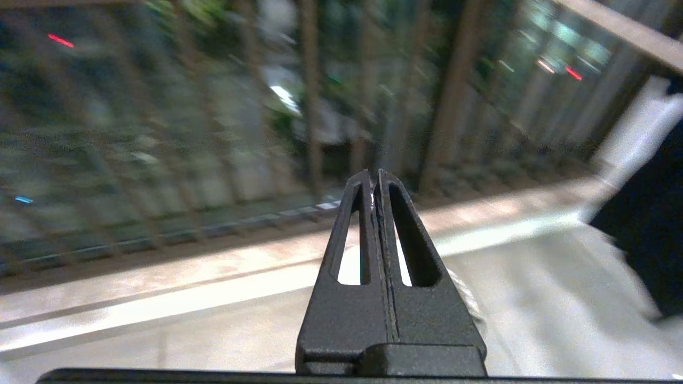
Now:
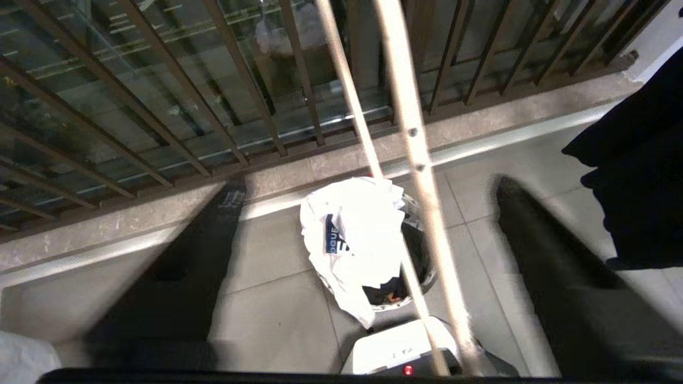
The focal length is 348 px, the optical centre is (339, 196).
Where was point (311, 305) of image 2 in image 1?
out of view
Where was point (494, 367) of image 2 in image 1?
out of view
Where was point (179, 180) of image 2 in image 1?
[212, 239]
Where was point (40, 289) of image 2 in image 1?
[10, 365]
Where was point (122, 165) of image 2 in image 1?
[168, 212]
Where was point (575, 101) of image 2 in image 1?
[566, 195]
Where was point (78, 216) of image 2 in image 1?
[99, 269]
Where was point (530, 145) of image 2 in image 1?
[530, 238]
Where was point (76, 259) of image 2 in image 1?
[72, 324]
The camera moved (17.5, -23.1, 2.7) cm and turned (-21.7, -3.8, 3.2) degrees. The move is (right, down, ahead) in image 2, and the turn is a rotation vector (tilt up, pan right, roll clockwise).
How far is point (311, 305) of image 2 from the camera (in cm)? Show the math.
In image 1: out of view, so can't triangulate
Depth ≈ 133.5 cm
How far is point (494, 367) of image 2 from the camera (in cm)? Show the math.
In image 1: out of view, so can't triangulate
Depth ≈ 99.8 cm
